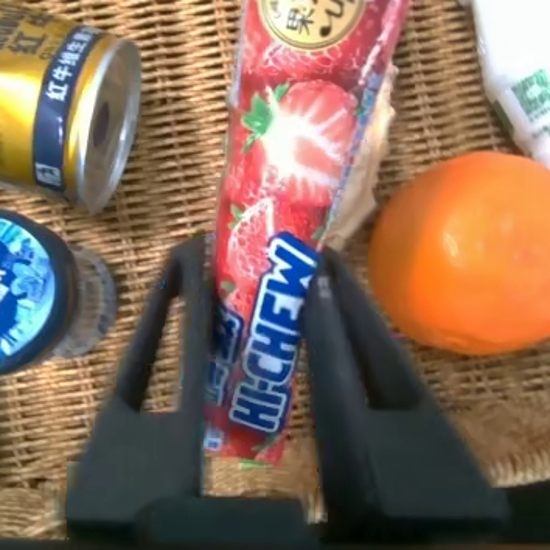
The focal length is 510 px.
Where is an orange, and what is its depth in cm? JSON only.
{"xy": [483, 240], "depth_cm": 15.5}
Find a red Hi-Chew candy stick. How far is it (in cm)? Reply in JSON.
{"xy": [328, 101], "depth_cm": 9.2}
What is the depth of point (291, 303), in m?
0.109
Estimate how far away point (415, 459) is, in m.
0.072
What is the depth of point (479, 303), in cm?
15.8
